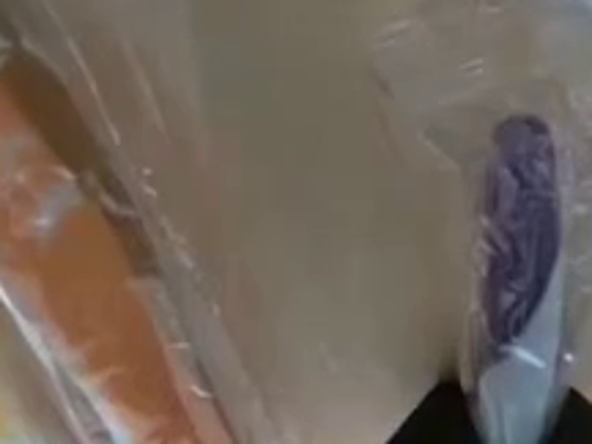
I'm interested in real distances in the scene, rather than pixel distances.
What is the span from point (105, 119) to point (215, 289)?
2.0 centimetres

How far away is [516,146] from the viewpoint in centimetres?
7.8

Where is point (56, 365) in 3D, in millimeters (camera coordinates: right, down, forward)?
(-24, 15, 95)

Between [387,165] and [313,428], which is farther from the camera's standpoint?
[313,428]

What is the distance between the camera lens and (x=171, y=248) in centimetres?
8.6

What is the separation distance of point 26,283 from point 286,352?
0.026 meters

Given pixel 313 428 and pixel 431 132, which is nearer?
pixel 431 132

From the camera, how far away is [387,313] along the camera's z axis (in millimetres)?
91

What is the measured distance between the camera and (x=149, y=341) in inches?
3.67

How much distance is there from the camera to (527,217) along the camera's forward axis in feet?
0.271

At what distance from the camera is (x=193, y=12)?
7.3 centimetres

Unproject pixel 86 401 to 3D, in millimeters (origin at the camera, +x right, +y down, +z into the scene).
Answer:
(-22, 19, 97)

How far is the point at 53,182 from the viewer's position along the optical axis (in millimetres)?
82

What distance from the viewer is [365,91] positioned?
7.6cm

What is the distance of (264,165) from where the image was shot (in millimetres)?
81

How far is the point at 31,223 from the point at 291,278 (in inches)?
0.96

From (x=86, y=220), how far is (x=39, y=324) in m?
0.014

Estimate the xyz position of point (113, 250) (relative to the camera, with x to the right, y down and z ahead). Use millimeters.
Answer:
(-17, 3, 87)

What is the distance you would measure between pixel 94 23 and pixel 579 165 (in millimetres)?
43

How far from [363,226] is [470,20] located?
0.022 m

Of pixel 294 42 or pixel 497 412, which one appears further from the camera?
pixel 497 412
